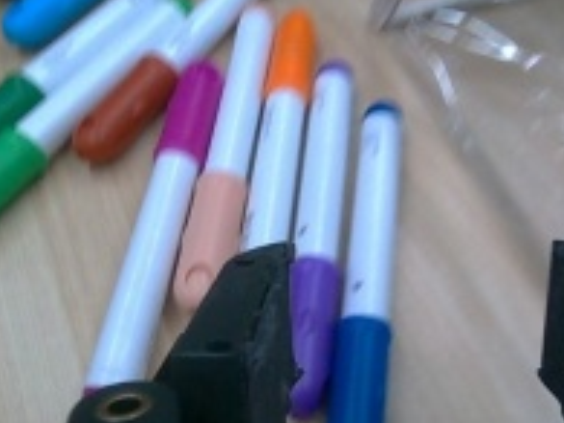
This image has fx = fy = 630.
Which of the two, the dark blue marker near (362,291) or the surface at (56,18), is further from the camera?
Answer: the surface at (56,18)
Which of the two, the surface at (325,85) or the purple marker near (316,259), is further from the camera?
Answer: the surface at (325,85)
Which of the two, the surface at (316,250) or the surface at (351,149), is further from the camera?
Answer: the surface at (351,149)
Which of the two, the surface at (339,340) or the surface at (276,143), is further from the camera?
Answer: the surface at (276,143)
From this vantage point, how far off is the surface at (527,299)?
Answer: 20.0 cm
Give me the direct distance from the surface at (276,143) to the purple marker near (316,259).
Answer: 4.8 cm
What distance separates the surface at (316,250) from the dark blue marker near (362,291)?
Answer: 1.9 cm
